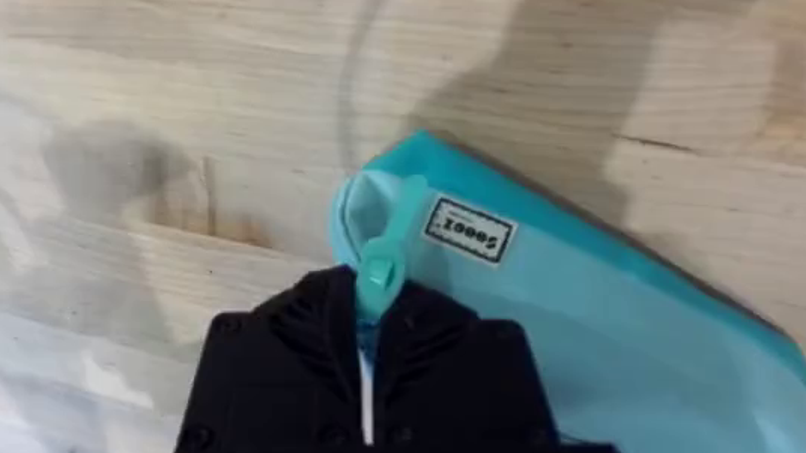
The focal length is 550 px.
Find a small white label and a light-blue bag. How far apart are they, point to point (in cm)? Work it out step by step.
Small white label: at (465, 228), depth ≈ 21.1 cm
Light-blue bag: at (678, 381), depth ≈ 20.4 cm
Offset across the image ≈ 9.7 cm
Depth offset = 21.1 − 20.4 = 0.7 cm
Total distance = √(offset across the image² + depth offset²) = √(9.7² + 0.7²) = 9.7 cm
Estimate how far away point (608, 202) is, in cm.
25.1
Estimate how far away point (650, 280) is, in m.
0.210
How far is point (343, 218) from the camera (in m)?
0.212
